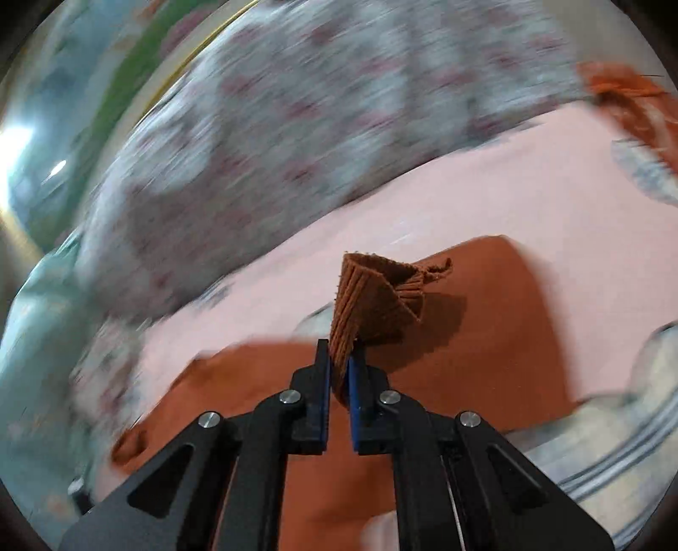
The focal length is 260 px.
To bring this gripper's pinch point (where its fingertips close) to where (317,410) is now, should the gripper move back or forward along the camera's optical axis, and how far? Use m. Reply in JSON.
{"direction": "back", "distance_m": 0.053}

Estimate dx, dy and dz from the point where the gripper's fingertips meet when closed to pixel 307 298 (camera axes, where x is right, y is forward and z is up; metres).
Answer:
(-0.041, 0.215, 0.014)

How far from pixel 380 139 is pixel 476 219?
0.606 ft

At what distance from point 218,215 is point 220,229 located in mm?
32

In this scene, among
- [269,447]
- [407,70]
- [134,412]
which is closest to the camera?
[269,447]

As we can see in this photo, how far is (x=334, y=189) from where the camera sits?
0.39 m

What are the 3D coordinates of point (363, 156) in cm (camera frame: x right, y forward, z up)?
(3.8, 35.3, 18.4)

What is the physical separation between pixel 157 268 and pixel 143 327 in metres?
0.30

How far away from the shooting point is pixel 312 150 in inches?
13.92

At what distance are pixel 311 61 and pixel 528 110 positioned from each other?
0.36 metres

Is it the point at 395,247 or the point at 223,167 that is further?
the point at 223,167

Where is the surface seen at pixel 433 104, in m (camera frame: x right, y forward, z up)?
(0.141, 0.302, 0.262)

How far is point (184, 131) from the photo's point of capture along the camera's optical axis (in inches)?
12.69

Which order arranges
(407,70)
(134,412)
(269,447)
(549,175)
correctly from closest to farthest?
(269,447) < (549,175) < (407,70) < (134,412)

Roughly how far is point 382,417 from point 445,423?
0.80 inches

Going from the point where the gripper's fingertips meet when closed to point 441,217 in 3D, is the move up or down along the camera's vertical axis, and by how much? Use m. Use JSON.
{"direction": "up", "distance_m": 0.113}

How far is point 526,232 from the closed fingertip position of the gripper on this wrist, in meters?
0.22

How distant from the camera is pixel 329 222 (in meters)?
0.41

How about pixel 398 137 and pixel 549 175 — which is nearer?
pixel 549 175

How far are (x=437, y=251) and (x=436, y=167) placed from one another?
159 mm

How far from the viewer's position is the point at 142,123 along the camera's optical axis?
0.35m

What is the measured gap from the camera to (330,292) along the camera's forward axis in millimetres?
326

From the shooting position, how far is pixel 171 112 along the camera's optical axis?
12.36 inches

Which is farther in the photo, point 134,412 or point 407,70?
point 134,412

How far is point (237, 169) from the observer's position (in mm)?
360

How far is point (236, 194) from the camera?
387 millimetres

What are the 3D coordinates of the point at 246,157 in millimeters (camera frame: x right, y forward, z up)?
(-139, 351, 191)
